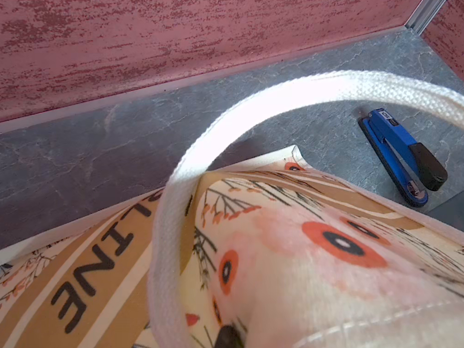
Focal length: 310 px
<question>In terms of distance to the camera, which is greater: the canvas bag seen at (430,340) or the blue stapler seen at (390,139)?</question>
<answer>blue stapler</answer>
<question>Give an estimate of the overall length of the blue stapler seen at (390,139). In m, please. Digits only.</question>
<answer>0.138</answer>
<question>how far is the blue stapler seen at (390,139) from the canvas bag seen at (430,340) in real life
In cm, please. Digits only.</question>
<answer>45.2</answer>
